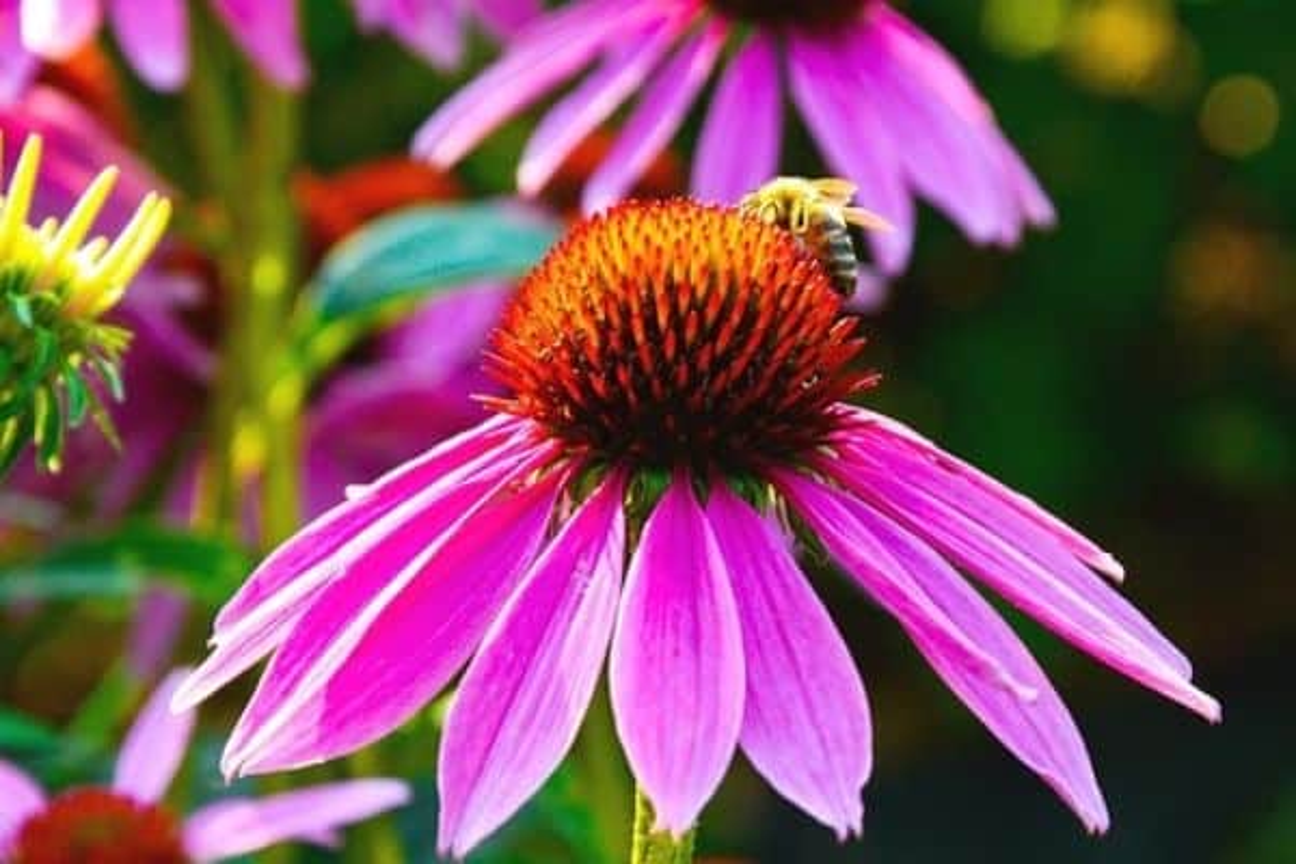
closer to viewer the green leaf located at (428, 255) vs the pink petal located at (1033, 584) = pink petal
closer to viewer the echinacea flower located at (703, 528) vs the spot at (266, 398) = echinacea flower located at (703, 528)
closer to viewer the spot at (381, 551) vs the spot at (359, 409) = spot at (381, 551)
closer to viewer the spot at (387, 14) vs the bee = bee
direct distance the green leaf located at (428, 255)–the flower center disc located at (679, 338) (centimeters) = 12.5
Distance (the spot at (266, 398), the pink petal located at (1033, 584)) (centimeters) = 18.7
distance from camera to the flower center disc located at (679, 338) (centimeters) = 41.6
